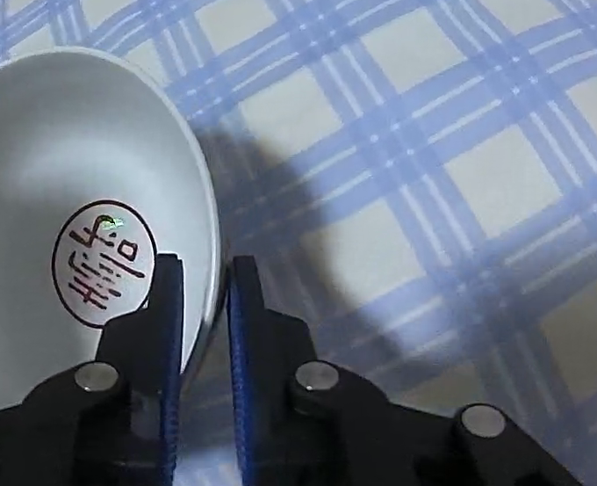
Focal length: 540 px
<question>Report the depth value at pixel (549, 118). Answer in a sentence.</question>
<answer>I'd estimate 16.4 centimeters.</answer>
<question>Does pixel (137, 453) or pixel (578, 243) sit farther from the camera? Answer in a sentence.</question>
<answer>Pixel (578, 243) sits farther back.</answer>
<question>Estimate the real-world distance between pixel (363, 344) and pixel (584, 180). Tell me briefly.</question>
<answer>Somewhere around 8.5 centimeters.</answer>
